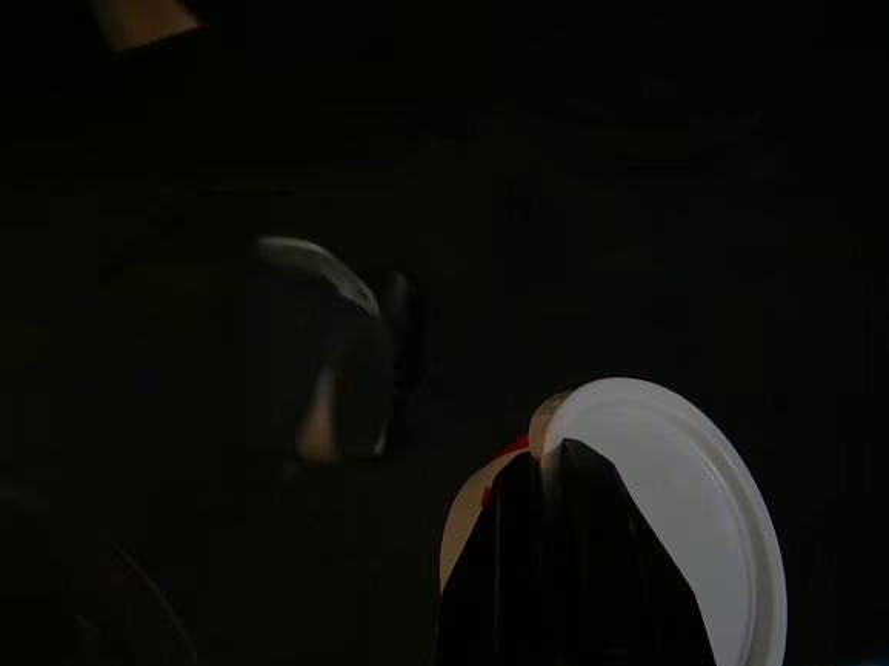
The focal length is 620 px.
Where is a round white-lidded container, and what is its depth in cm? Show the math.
Location: (691, 540)
Edges: (579, 389), (783, 653)
Apparent span = √((783 − 579)² + (653 − 389)²) = 334 px
Actual span ≈ 6.9 cm
Distance from the camera = focal length × actual span ÷ apparent span = 620 × 6.9 ÷ 334 = 12.8 cm
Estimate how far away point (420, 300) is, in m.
0.615
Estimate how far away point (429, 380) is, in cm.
61.7
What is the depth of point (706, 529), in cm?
13.2
